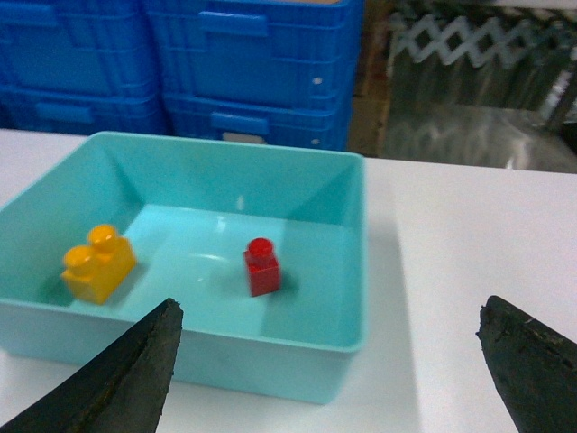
Compared with the jaws, the small glossy red plastic block is off to the left.
Along where the gripper points, the separation between its tips and the small glossy red plastic block is 8 in.
